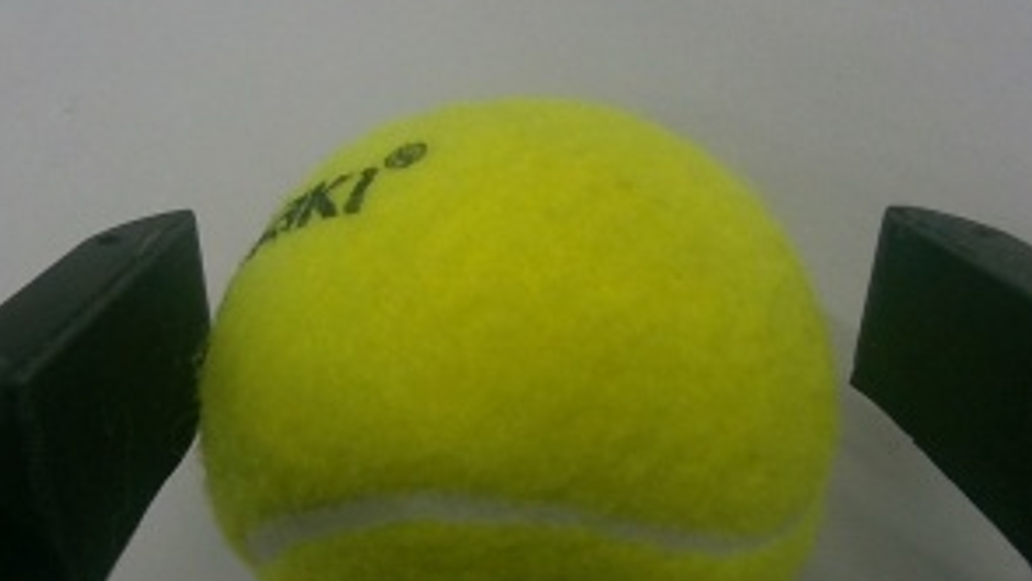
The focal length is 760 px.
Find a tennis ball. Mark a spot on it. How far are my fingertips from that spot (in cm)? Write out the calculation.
Where the fingertips would meet: pixel (541, 306), depth ≈ 11.2 cm
Tennis ball: pixel (516, 386), depth ≈ 5.6 cm
Forward = object depth - fingertip depth = 5.6 - 11.2 = -5.6 cm
Right of the fingertips ≈ -0.6 cm
Down from the fingertips ≈ 0.3 cm
Straight-line distance = √(forward² + right² + down²) = √((-5.6)² + (-0.6)² + 0.3²) = 5.6 cm
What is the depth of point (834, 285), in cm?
11.6
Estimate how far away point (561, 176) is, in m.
0.063
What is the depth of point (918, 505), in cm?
10.3
